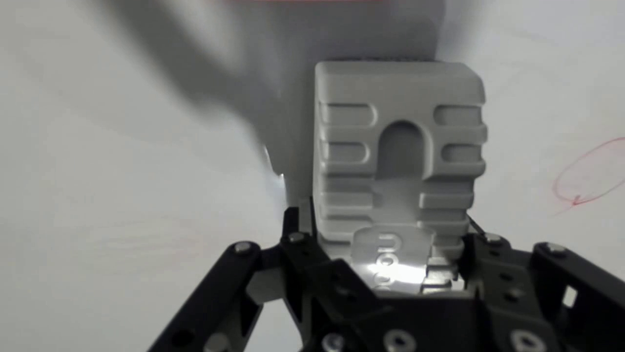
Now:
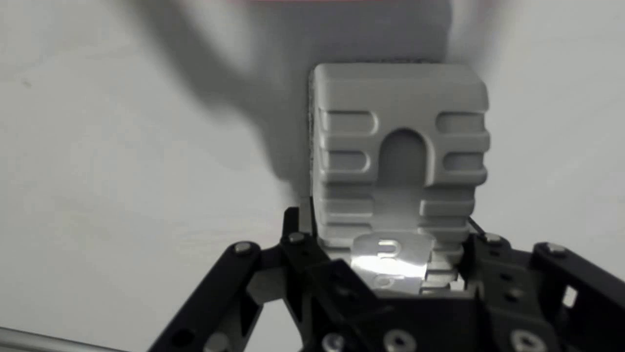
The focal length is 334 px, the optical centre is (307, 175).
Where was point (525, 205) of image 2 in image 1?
hidden
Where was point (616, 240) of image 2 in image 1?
[542, 218]
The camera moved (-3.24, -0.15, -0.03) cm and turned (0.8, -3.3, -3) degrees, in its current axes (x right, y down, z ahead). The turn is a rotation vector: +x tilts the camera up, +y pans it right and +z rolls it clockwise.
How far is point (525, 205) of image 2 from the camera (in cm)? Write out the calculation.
In image 1: hidden, so can't triangulate
Depth by eye ≈ 20.2 cm
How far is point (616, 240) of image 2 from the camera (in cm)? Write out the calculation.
In image 1: (542, 218)
Lens distortion: small
Without the rotation = (542, 218) rotated by (-0.8, 3.3, 3) degrees = (570, 238)
Parallax in x = 570 - 616 = -46 px
Pixels from centre = 570 - 307 = 263 px
Depth = (focal length · move right - pixels from centre · move ahead) / parallax = (334 · (-3.24) - 263 · (-0.03)) / (-46) = (-1082.16 - (-7.89)) / (-46) = -1074.27 / (-46) = 23.4 cm
